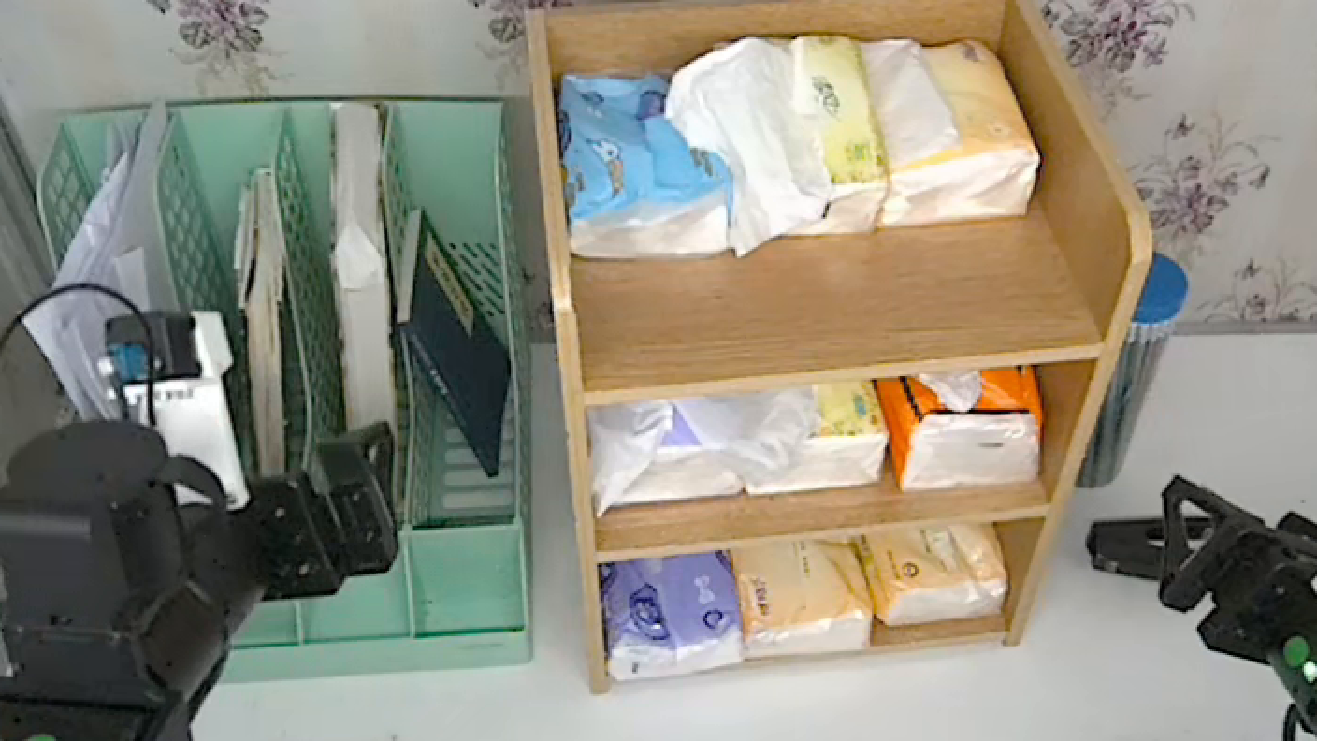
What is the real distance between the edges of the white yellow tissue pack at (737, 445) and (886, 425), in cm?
10.6
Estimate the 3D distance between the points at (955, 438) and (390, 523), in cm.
37.6
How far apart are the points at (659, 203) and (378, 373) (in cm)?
28.3
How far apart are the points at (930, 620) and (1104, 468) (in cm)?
22.6
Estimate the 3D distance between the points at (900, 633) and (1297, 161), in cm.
53.8
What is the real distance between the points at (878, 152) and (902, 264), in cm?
6.9
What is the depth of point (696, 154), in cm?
80.5
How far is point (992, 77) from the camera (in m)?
0.868
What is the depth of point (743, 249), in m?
0.814
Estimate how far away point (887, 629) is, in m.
1.006
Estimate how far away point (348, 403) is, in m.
0.999
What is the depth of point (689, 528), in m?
0.883
